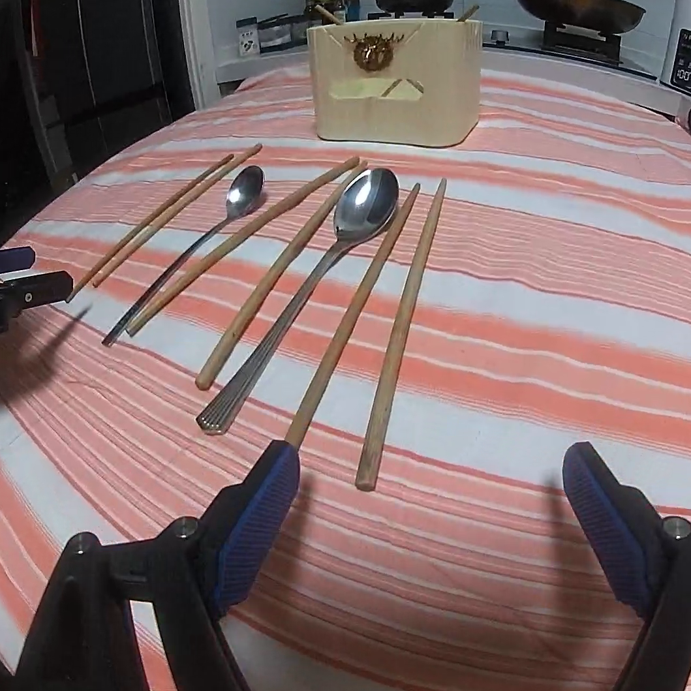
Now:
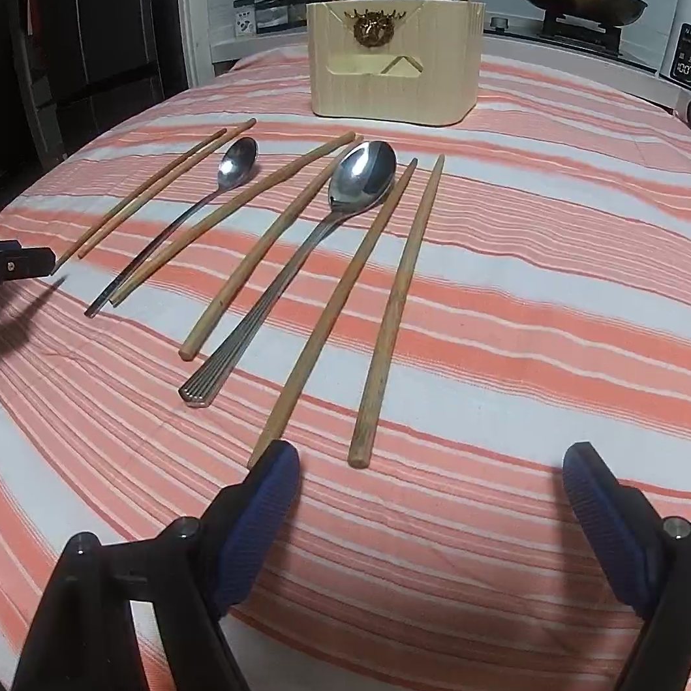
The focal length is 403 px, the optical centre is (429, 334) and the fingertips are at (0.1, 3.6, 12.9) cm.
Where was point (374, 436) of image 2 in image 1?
[380, 460]
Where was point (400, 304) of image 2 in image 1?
[403, 332]
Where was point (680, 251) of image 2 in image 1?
[679, 266]
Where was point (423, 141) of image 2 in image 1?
[426, 164]
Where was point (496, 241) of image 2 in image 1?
[497, 266]
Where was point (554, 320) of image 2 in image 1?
[552, 344]
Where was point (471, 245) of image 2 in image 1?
[472, 270]
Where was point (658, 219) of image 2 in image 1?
[658, 235]
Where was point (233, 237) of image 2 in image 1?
[243, 267]
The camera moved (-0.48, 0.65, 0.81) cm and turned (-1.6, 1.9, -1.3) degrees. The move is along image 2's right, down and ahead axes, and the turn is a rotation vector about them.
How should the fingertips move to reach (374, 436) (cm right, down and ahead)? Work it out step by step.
Same point in image 1: (380, 460)
Lens distortion: too large to triangulate
Estimated depth ≈ 12.6 cm
Right of the camera = (x − centre x) × depth / focal length = (374 − 429) × 12.6 / 403 = -1.7 cm
Down from the camera = (y − centre y) × depth / focal length = (436 − 334) × 12.6 / 403 = 3.2 cm
From the fingertips = (right, down, depth) − fingertips = (-1.7, 3.2, 12.6) − (0.1, 3.6, 12.9) = (-1.8, -0.4, -0.3) cm
Between the fingers? yes
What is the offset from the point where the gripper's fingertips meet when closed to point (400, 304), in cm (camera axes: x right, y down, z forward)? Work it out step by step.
Same point in image 1: (403, 332)
Lens distortion: small
Without the rotation = (403, 332) rotated by (1.6, -1.9, 1.3) degrees = (390, 320)
Shift in y = 320 − 304 = 16 px
Pixels from centre = 320 − 334 = -14 px
Depth = (focal length × move down − pixels from centre × move ahead) / shift = (403 × 0.65 − (-14) × 0.81) / 16 = (261.95 − (-11.34)) / 16 = 273.29 / 16 = 17.1 cm
Right of the camera = (x − centre x) × depth / focal length = (400 − 429) × 17.1 / 403 = -1.2 cm
Down from the camera = (y − centre y) × depth / focal length = (304 − 334) × 17.1 / 403 = -1.3 cm
From the fingertips = (right, down, depth) − fingertips = (-1.2, -1.3, 17.1) − (0.1, 3.6, 12.9) = (-1.3, -4.9, 4.2) cm
Between the fingers? no
